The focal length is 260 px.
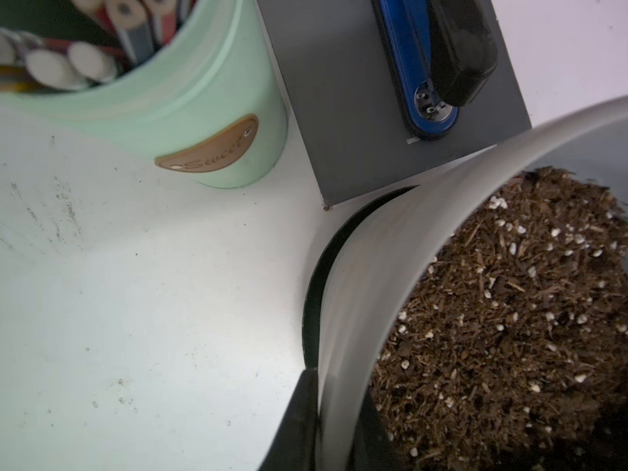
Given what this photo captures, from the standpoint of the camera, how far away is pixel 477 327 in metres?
0.133

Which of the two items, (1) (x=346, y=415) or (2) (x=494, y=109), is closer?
(1) (x=346, y=415)

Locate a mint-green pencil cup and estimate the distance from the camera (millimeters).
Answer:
[188,123], 111 millimeters

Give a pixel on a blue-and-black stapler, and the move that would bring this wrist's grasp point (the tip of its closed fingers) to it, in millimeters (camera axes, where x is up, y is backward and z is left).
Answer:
(437,81), offset (135, -56, -67)

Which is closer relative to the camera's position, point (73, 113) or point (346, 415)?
point (346, 415)

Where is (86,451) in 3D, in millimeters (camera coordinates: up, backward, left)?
(-172, -240, 191)

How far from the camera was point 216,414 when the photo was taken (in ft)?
0.776

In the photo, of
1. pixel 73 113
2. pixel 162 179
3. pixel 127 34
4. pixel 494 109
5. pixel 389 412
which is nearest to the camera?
pixel 127 34

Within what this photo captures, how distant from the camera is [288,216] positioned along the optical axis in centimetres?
23.2

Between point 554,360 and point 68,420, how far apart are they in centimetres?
36.0

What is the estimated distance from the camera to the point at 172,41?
7.8cm

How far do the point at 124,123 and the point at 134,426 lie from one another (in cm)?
25.2

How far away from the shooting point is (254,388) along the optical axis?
9.27 inches

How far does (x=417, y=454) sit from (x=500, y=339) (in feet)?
0.224

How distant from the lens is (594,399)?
0.415 feet

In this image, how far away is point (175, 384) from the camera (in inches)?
9.34

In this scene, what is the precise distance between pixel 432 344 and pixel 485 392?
36 millimetres

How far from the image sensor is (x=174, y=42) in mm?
79

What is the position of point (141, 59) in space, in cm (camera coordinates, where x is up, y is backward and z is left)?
(4.6, -7.7, 4.8)
